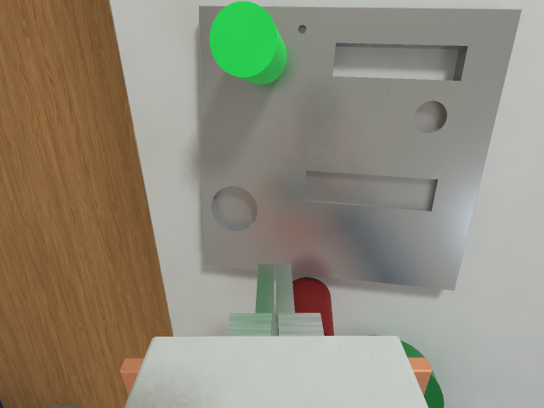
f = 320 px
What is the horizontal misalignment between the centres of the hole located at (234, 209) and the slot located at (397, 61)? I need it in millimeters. approximately 165 millimetres
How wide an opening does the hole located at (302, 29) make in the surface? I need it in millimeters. approximately 6 millimetres
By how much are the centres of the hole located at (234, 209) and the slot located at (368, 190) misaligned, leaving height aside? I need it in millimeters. approximately 110 millimetres
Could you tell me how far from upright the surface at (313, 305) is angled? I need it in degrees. approximately 0°
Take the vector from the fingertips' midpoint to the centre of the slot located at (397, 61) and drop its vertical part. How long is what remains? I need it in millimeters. approximately 141 millimetres
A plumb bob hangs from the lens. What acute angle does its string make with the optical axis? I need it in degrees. approximately 18°
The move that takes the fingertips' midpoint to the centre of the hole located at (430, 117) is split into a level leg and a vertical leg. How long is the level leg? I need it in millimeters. approximately 131 millimetres
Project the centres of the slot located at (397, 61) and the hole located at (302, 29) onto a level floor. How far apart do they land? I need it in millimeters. approximately 70 millimetres
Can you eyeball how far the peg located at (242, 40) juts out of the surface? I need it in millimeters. approximately 61 millimetres
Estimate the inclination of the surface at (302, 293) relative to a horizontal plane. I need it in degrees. approximately 90°
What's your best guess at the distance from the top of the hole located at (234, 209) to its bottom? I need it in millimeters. approximately 10 millimetres
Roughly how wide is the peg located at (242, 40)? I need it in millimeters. approximately 38 millimetres
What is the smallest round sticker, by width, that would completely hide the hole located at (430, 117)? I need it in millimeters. approximately 23 millimetres
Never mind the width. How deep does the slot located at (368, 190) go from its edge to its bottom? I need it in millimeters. approximately 5 millimetres
